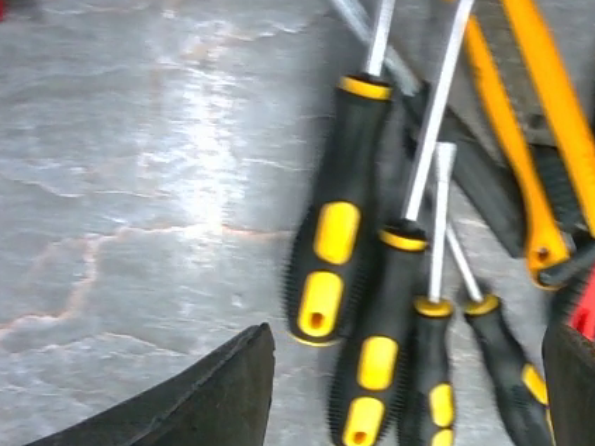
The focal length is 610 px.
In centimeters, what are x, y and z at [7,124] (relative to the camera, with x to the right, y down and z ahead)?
(-10.1, -3.4, 24.3)

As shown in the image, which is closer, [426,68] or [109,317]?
[426,68]

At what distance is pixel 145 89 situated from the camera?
0.773ft

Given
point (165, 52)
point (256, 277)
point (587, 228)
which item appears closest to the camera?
point (587, 228)

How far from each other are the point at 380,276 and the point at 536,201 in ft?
0.21

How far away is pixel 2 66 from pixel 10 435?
0.512ft

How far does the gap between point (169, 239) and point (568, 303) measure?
6.44 inches

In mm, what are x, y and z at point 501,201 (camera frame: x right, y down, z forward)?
(78, -8, 226)

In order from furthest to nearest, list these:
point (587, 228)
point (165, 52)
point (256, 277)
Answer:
point (256, 277)
point (165, 52)
point (587, 228)

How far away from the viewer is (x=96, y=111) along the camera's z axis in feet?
0.79

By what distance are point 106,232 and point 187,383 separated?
15.6 cm

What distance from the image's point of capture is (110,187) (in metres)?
0.25

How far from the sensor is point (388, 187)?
240mm

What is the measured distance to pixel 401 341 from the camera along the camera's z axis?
236 millimetres

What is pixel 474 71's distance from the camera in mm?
210

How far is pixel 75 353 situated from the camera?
27.2 cm

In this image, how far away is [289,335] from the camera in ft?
0.86

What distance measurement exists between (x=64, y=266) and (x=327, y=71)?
0.13 meters

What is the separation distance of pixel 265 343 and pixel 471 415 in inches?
6.71

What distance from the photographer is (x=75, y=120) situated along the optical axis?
0.790ft

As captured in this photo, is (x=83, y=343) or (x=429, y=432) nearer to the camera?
(x=429, y=432)

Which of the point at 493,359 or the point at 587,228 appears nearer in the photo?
the point at 587,228

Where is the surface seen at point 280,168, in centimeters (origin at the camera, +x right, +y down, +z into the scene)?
(-0.5, -2.1, 24.1)
